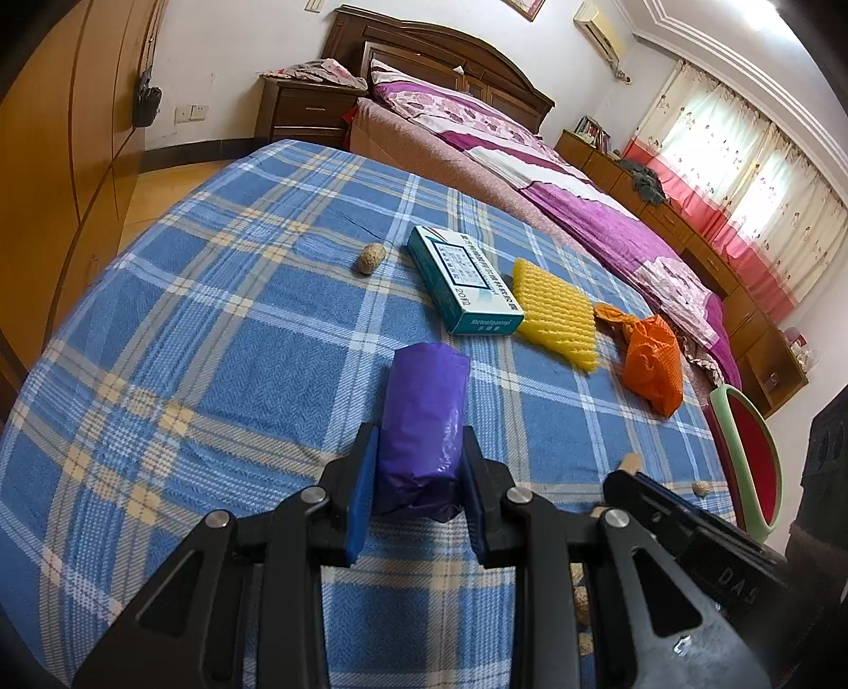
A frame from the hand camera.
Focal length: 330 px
To hold on to the part of the blue checked cloth at pixel [225, 360] with a single half-width crop, which side should I cut away, left or right? Right
Should the camera swing right or left to carry the blue checked cloth at pixel [225, 360] away from the centre of the view? Right
